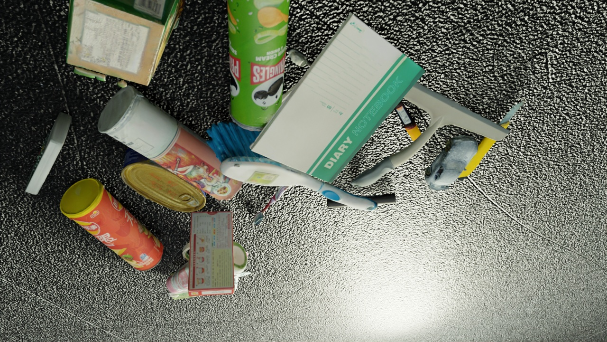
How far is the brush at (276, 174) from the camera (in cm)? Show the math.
Edge pixels: (207, 142), (377, 204)
Actual size across the view ~ 28.1 cm
Size in the image = sqrt((377 - 207)**2 + (204 - 142)**2) = 181 px
Focal length ~ 440 px
Distance from the camera = focal length * actual size / size in the image = 440 * 28.1 / 181 = 68.3 cm
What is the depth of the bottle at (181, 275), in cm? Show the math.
Edge pixels: (171, 274), (247, 274)
Actual size across the view ~ 15.7 cm
Size in the image = 247 - 171 = 76 px
Distance from the camera = focal length * actual size / size in the image = 440 * 15.7 / 76 = 90.9 cm
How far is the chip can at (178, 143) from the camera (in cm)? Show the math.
Edge pixels: (104, 106), (242, 185)
Actual size across the view ~ 22.8 cm
Size in the image = sqrt((242 - 104)**2 + (185 - 106)**2) = 159 px
Distance from the camera = focal length * actual size / size in the image = 440 * 22.8 / 159 = 63.1 cm
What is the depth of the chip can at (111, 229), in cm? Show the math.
Edge pixels: (66, 189), (160, 260)
Actual size across the view ~ 20.6 cm
Size in the image = sqrt((160 - 66)**2 + (260 - 189)**2) = 118 px
Distance from the camera = focal length * actual size / size in the image = 440 * 20.6 / 118 = 76.8 cm
